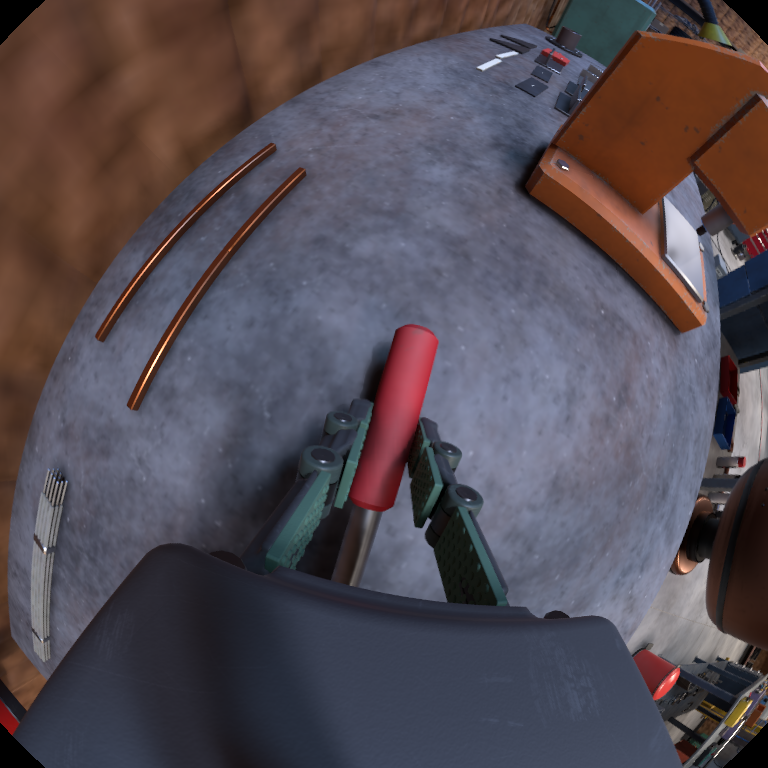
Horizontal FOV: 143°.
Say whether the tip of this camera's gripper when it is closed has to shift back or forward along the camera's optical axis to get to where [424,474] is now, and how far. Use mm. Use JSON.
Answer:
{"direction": "back", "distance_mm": 37}

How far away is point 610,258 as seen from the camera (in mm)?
260

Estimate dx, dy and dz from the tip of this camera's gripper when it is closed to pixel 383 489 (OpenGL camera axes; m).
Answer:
(-0.003, -0.025, 0.008)

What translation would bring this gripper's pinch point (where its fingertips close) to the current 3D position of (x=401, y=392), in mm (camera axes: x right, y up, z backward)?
(7, 27, -1)

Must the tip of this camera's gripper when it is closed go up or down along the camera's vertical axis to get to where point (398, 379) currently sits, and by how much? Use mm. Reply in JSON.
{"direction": "up", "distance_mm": 34}

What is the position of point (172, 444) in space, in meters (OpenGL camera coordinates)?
(-0.161, -0.046, -0.194)

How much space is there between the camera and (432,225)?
243 mm

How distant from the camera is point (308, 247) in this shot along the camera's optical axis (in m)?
0.229

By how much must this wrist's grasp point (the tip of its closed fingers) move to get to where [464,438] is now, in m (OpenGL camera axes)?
(0.055, -0.007, -0.046)

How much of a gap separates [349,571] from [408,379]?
11.6 centimetres

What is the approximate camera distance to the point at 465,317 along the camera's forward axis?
23.0 centimetres

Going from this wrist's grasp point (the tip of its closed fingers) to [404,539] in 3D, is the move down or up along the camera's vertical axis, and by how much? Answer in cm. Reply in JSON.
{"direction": "down", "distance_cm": 7.8}

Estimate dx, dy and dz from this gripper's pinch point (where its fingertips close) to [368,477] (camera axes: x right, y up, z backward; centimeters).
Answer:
(-1.1, -1.8, 0.7)

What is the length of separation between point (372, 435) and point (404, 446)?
1.9 cm

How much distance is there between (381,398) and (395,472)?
0.042 metres

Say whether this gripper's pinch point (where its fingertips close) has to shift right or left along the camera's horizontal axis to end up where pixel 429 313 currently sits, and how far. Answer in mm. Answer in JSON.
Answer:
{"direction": "right", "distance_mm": 31}

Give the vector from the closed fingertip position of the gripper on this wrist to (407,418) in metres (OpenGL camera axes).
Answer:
(0.010, 0.013, 0.000)

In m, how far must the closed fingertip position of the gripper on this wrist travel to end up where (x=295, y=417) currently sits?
0.075

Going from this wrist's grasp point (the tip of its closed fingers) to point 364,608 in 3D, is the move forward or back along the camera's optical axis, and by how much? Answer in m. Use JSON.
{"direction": "back", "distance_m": 0.129}

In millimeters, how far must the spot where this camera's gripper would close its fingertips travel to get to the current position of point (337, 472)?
65
